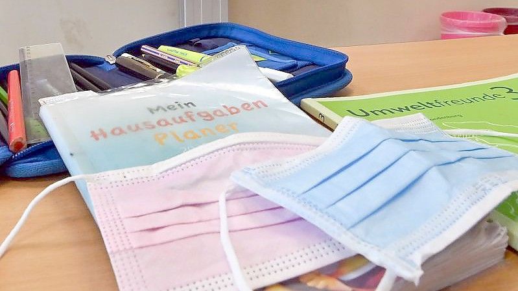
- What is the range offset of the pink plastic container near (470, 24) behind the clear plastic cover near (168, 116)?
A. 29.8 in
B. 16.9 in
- A. 29.8 in
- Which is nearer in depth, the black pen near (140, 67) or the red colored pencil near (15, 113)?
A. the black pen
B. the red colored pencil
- B. the red colored pencil
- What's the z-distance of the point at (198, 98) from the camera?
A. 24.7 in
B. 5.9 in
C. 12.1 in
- A. 24.7 in
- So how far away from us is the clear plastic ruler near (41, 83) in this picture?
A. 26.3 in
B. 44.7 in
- A. 26.3 in
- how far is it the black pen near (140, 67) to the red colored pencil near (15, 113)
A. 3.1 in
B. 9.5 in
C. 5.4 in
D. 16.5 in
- C. 5.4 in
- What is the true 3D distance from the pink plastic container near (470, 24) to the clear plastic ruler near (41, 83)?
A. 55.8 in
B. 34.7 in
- B. 34.7 in
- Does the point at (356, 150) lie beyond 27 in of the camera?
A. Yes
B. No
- B. No
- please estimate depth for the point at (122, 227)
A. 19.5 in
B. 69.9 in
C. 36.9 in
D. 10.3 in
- A. 19.5 in
